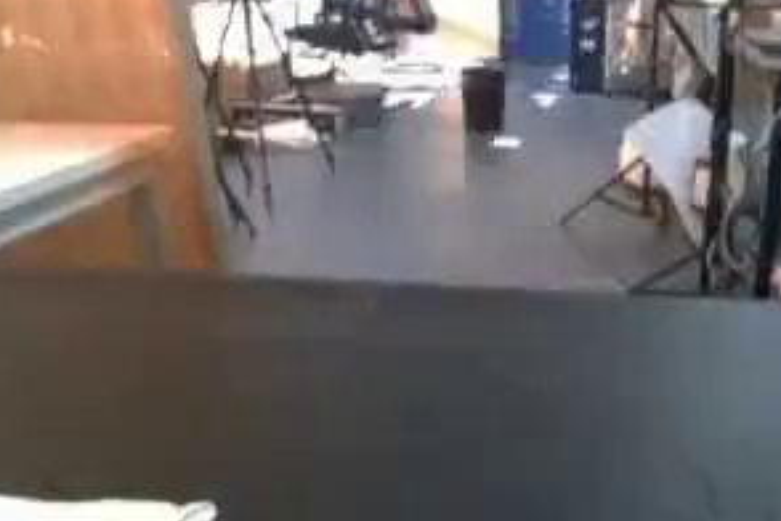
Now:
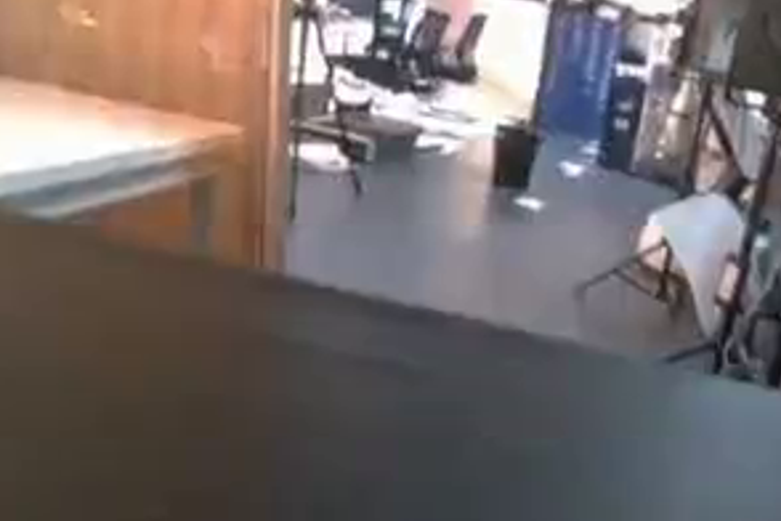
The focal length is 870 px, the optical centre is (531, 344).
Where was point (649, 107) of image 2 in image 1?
[611, 22]
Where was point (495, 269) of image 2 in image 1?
[477, 217]
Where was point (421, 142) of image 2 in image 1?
[388, 101]
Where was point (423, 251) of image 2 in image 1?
[404, 212]
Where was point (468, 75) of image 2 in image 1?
[427, 23]
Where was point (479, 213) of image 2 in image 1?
[456, 163]
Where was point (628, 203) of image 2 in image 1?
[604, 124]
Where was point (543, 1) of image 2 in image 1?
out of view
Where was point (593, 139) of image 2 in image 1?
[562, 65]
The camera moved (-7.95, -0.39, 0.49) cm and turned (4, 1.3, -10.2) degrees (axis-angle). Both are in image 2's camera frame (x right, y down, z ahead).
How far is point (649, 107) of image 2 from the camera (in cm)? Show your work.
Same point in image 1: (611, 22)
Lens distortion: small
With the camera's turn undone = (611, 22) rotated by (-4, -1.3, 10.2) degrees = (639, 107)
Parallax in x = 639 - 649 = -10 px
Pixels from centre = 639 - 531 = 108 px
Depth = (focal length · move right - pixels from centre · move ahead) / parallax = (870 · (-7.95) - 108 · 0.49) / (-10) = (-6916.5 - 52.92) / (-10) = -6969.42 / (-10) = 696.9 cm
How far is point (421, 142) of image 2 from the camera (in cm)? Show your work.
Same point in image 1: (388, 101)
Lens distortion: small
With the camera's turn undone = (388, 101) rotated by (-4, -1.3, 10.2) degrees = (410, 142)
Parallax in x = 410 - 421 = -11 px
Pixels from centre = 410 - 531 = -121 px
Depth = (focal length · move right - pixels from centre · move ahead) / parallax = (870 · (-7.95) - (-121) · 0.49) / (-11) = (-6916.5 - (-59.29)) / (-11) = -6857.21 / (-11) = 623.4 cm
